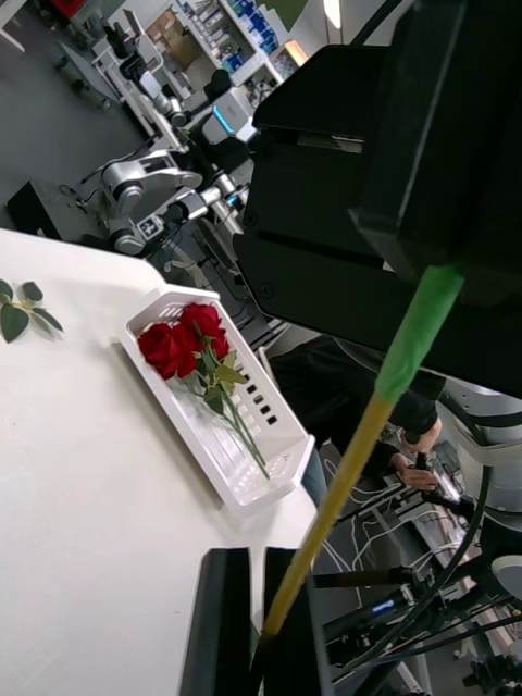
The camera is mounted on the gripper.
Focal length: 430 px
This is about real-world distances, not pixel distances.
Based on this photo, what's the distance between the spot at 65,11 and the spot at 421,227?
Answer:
Approximately 695.7cm.
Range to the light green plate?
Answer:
There isn't a light green plate in this view.
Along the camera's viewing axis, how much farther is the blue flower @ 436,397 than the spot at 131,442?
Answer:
This image doesn't seem to have a blue flower in it.
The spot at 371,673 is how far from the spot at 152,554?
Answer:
approx 108.9cm
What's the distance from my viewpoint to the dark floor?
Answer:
I'd say 307.4cm.
